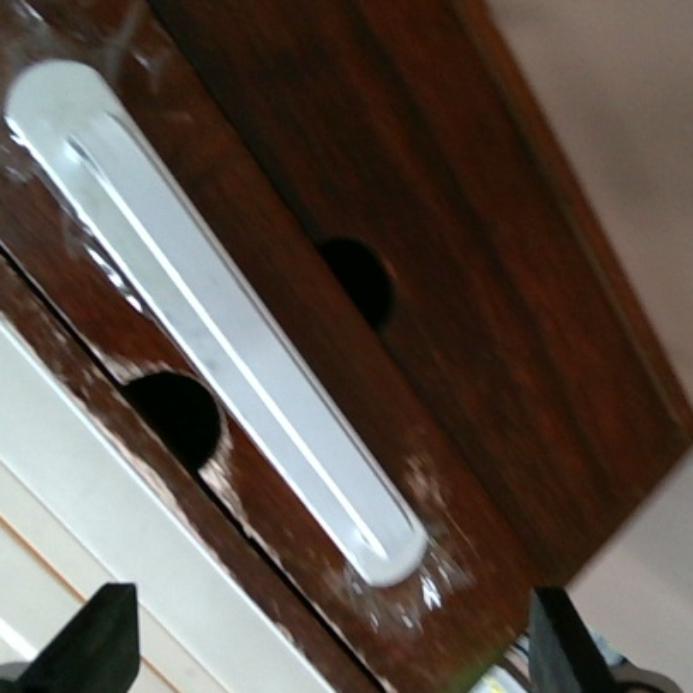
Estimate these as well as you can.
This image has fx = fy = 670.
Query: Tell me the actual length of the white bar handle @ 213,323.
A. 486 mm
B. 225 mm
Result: B.
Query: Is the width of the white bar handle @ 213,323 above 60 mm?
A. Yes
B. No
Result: B.
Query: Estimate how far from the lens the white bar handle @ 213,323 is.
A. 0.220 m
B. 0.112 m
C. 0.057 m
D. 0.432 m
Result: A.
